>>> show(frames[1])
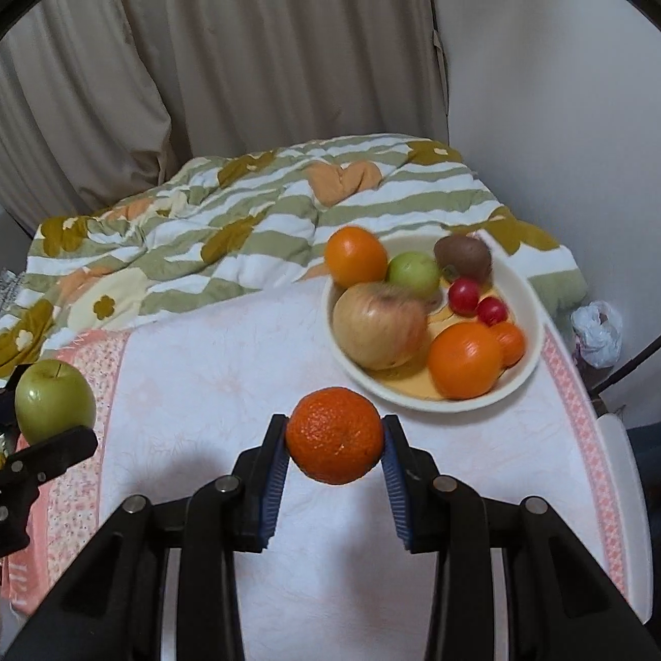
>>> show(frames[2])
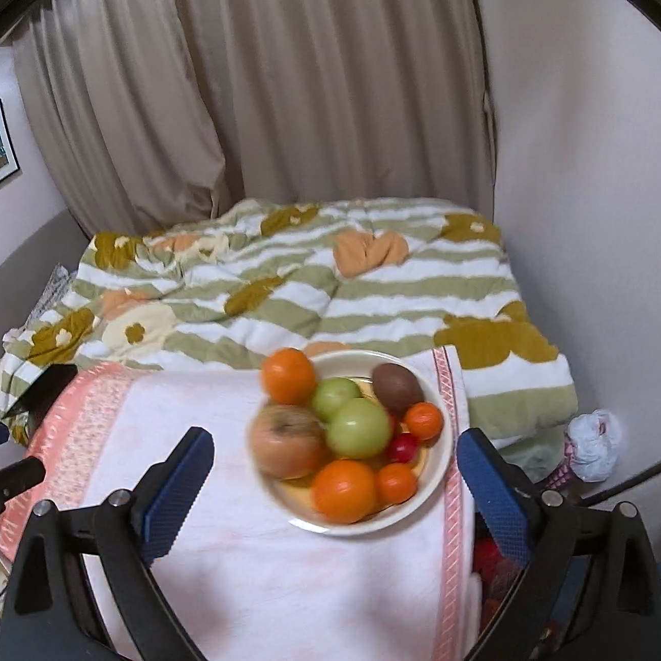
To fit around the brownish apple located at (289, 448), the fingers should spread 6.8 cm.
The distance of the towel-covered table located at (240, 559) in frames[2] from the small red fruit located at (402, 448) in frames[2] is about 19.0 cm.
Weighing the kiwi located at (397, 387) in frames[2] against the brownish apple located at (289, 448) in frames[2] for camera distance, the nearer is the brownish apple.
